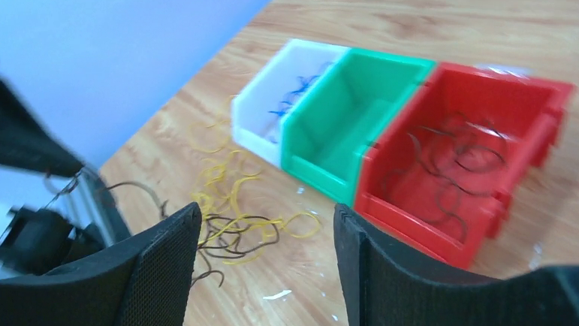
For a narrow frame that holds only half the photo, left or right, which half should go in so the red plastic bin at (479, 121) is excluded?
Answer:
left
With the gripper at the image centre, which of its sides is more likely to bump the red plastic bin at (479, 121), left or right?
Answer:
right
